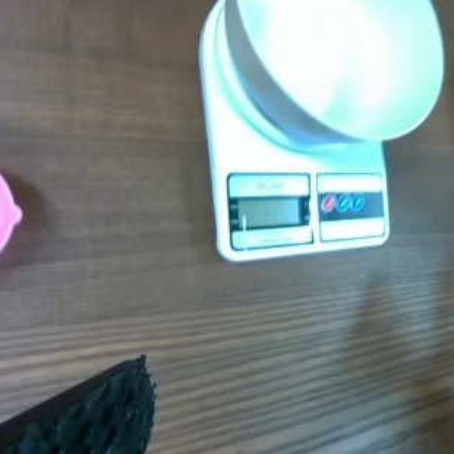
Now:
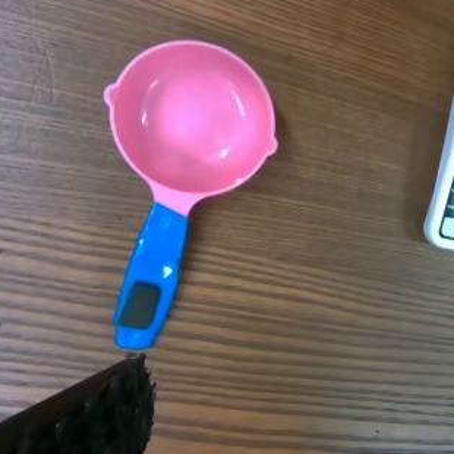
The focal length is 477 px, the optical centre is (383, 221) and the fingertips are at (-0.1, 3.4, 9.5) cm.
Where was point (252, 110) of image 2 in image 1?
out of view
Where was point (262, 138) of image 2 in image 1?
[5, 212]
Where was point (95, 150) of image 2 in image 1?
out of view
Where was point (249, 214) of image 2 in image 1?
[25, 289]
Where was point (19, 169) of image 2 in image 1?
out of view
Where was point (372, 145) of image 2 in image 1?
[141, 189]
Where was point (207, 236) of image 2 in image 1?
out of view
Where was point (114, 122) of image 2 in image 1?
out of view
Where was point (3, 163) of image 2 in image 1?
out of view
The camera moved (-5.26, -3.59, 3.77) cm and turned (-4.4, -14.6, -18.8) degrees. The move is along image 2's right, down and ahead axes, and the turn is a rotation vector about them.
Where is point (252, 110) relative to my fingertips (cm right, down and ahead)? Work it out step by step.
Same point in image 1: out of view, so can't triangulate
Depth: about 24.5 cm
Right of the camera = (x - centre x) * depth / focal length = (252 - 383) * 24.5 / 477 = -6.7 cm
Down from the camera = (y - centre y) * depth / focal length = (110 - 221) * 24.5 / 477 = -5.7 cm
Offset = (right, down, depth) - fingertips = (-6.7, -5.7, 24.5) - (-0.1, 3.4, 9.5) = (-6.6, -9.1, 15.0) cm
Between the fingers? no
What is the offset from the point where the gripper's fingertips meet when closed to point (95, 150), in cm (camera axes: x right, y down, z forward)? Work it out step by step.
Same point in image 1: out of view, so can't triangulate
Depth: about 24.1 cm
Right of the camera = (x - centre x) * depth / focal length = (95 - 383) * 24.1 / 477 = -14.6 cm
Down from the camera = (y - centre y) * depth / focal length = (150 - 221) * 24.1 / 477 = -3.6 cm
Offset = (right, down, depth) - fingertips = (-14.6, -3.6, 24.1) - (-0.1, 3.4, 9.5) = (-14.5, -7.0, 14.6) cm
Between the fingers? no
